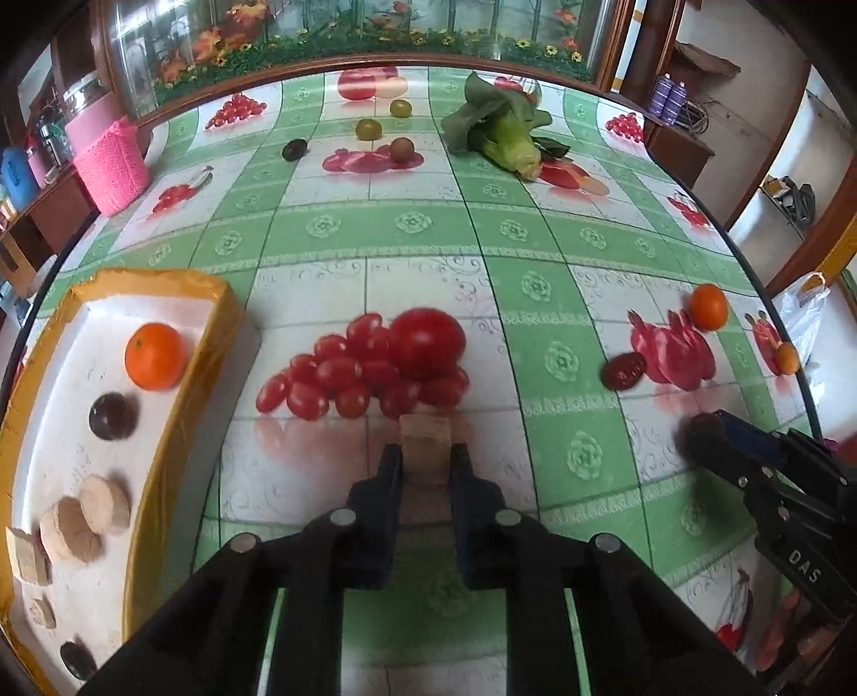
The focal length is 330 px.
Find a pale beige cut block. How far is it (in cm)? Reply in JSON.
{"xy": [427, 436], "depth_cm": 11.4}
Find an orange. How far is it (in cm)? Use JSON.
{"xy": [156, 356], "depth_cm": 11.5}
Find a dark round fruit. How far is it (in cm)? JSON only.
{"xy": [295, 148], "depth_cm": 23.2}
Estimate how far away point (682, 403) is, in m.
0.149
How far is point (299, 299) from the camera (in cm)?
16.3
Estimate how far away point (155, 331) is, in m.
0.117
